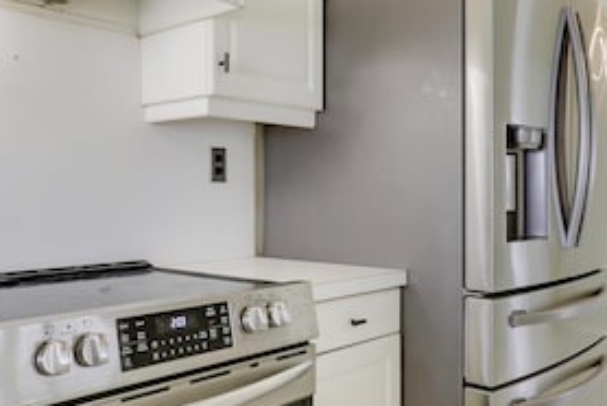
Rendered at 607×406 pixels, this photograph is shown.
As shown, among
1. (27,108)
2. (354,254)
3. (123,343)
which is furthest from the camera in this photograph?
(354,254)

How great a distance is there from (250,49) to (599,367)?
1630 millimetres

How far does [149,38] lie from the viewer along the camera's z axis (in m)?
2.08

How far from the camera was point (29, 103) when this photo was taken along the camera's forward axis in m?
1.83

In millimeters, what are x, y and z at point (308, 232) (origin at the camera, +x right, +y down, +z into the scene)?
(15, 98, 2310)

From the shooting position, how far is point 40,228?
1.85 metres

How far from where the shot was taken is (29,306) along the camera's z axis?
134cm

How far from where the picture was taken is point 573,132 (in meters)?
2.19

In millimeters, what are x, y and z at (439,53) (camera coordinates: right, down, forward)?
(393, -436, 1974)

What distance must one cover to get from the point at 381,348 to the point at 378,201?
44cm

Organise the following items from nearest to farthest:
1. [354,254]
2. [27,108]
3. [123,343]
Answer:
1. [123,343]
2. [27,108]
3. [354,254]

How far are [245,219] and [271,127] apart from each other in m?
0.35

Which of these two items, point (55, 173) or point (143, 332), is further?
point (55, 173)

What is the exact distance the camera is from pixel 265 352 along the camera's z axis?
1.55m

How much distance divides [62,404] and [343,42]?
1.48 metres

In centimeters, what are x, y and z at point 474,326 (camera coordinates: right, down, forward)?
(47, 34, 192)

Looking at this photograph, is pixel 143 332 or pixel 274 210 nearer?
pixel 143 332

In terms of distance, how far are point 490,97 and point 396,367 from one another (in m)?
0.84

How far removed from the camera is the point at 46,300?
1427 millimetres

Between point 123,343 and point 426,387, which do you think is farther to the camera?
point 426,387

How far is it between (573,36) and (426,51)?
0.52 meters

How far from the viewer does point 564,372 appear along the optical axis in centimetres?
220

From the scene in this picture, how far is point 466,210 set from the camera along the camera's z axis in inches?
75.7
